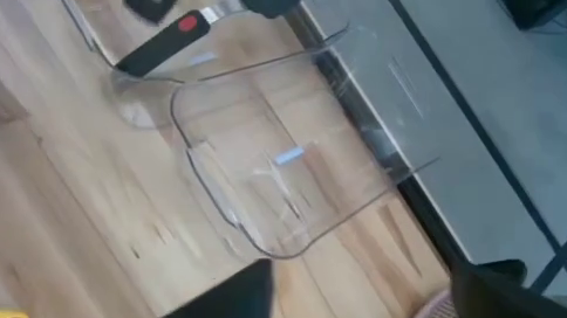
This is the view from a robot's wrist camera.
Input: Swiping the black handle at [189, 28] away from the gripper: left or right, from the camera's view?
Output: left
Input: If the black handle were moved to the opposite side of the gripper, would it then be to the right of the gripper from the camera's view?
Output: yes
